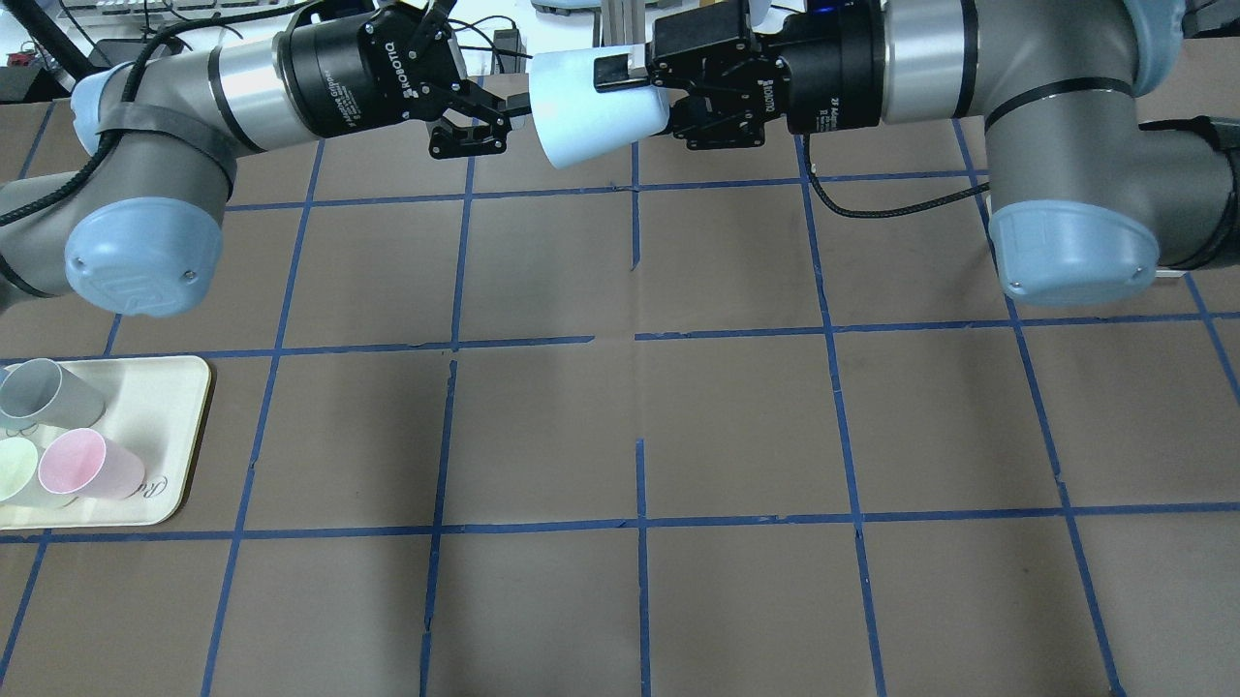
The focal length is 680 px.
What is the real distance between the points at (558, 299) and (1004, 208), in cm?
61.5
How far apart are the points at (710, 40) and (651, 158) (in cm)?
61.6
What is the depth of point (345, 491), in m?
0.826
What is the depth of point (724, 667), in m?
0.718
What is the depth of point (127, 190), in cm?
40.4
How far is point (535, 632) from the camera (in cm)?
74.4
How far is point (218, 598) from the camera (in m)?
0.775
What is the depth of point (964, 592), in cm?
74.1
